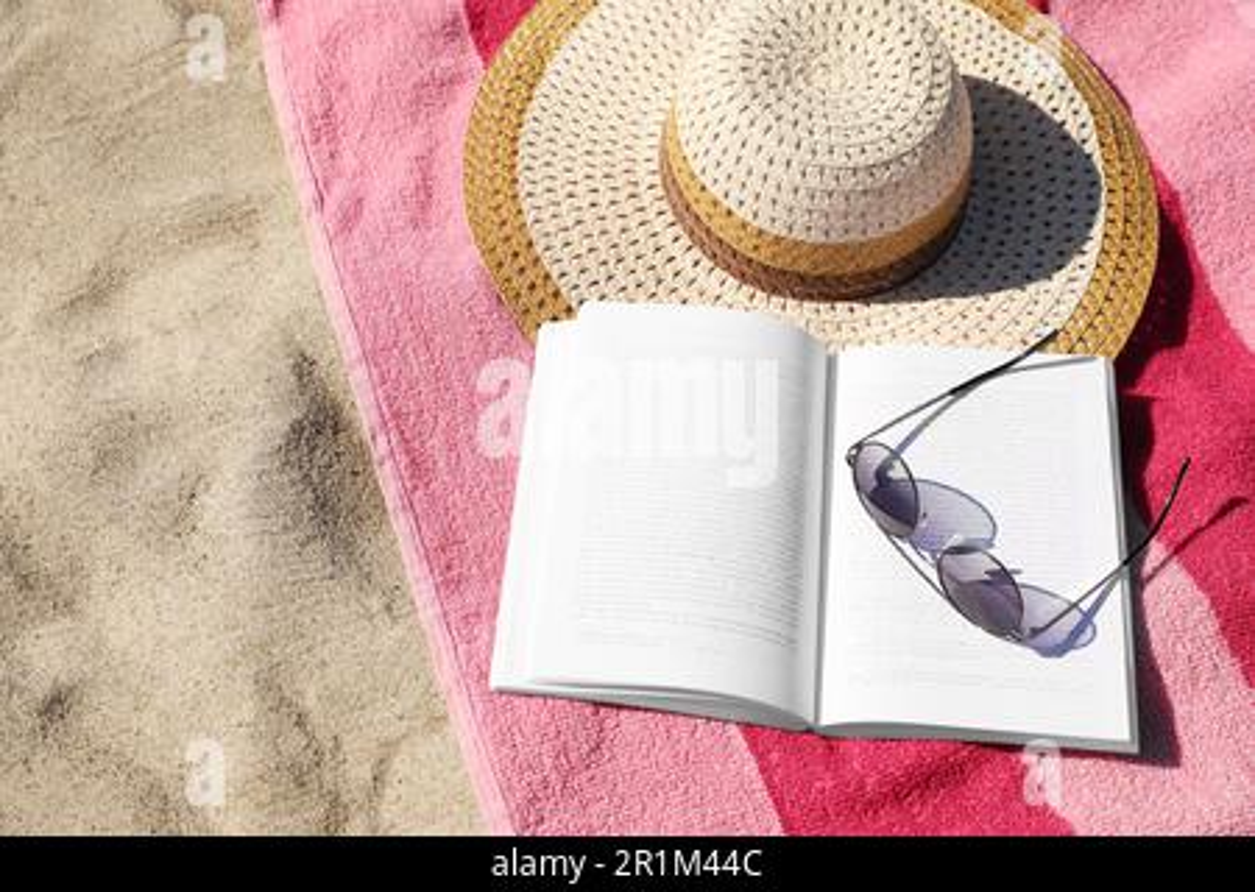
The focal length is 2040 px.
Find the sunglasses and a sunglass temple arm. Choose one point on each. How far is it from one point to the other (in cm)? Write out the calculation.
Sunglasses: pixel (969, 561), depth ≈ 99.7 cm
Sunglass temple arm: pixel (960, 388), depth ≈ 102.6 cm
Difference across the image ≈ 8.5 cm
Depth difference = 102.6 − 99.7 = 2.9 cm
Distance = √(difference across the image² + depth difference²) = √(8.5² + 2.9²) = 9.0 cm
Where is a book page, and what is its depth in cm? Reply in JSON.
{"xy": [679, 505], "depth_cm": 99.3}
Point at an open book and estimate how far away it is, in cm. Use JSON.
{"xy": [787, 544], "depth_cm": 98.9}
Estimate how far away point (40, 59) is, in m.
1.25
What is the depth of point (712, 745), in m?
1.03
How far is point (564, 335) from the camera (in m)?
1.04
